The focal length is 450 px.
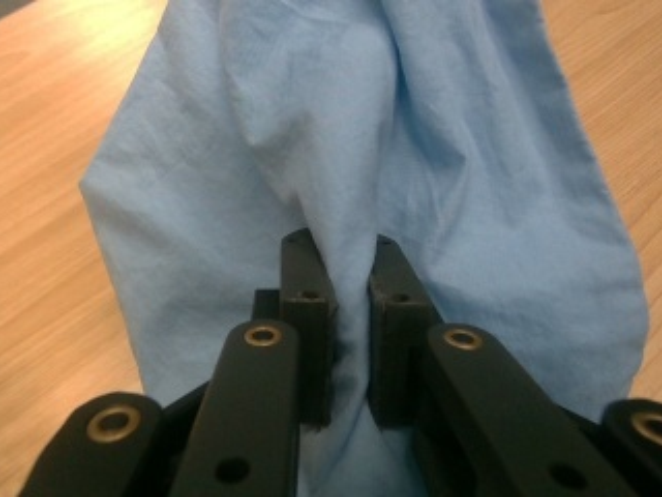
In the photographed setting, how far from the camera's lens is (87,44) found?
0.28 m

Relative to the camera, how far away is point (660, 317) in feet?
0.73

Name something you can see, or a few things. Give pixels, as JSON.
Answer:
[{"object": "blue cloth", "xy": [375, 145]}]

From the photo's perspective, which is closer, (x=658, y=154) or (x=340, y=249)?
(x=340, y=249)

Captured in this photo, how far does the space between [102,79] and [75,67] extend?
0.02m

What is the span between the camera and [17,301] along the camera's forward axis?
214 mm

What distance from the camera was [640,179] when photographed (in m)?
0.25

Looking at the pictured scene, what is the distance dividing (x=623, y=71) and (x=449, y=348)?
29.0 cm

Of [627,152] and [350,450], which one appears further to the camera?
[627,152]

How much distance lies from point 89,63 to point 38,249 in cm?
12.9

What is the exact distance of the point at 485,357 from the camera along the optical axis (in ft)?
0.23

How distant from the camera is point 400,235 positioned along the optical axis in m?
0.12

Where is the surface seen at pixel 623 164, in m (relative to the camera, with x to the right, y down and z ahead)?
(0.159, -0.046, 0.257)

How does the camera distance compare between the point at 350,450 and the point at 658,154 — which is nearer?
the point at 350,450

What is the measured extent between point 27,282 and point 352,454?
0.683ft

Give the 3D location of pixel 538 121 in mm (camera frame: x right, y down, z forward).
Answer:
(62, -38, 139)

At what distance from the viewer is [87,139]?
0.25 m

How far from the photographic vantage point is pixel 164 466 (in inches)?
2.40
